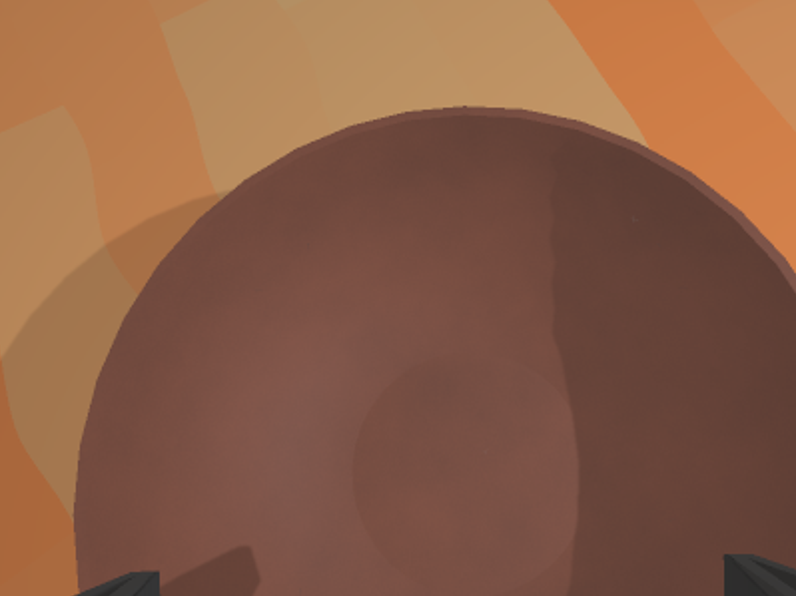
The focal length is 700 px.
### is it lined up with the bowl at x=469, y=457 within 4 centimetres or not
yes

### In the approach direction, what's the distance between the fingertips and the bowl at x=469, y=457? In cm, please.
12.6 centimetres

